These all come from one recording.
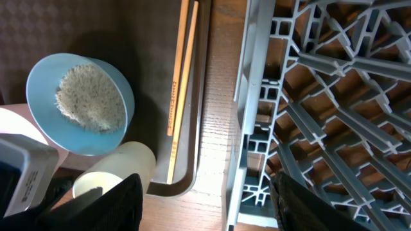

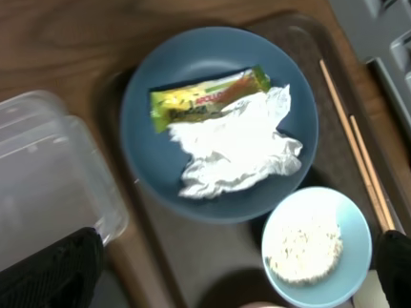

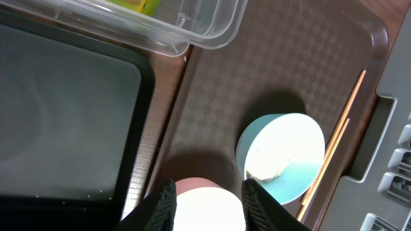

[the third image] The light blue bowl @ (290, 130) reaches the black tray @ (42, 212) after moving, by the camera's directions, 28.4 cm to the left, 7.8 cm down and 7.6 cm back.
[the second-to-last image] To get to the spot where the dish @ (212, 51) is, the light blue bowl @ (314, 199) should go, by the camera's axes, 11.2 cm to the left, 16.4 cm up and 1.0 cm forward.
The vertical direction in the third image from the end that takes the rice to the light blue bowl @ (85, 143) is down.
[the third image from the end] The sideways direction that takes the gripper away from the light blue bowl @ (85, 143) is right.
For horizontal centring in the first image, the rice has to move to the right.
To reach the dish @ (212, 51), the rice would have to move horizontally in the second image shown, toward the left.
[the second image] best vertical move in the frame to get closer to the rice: down
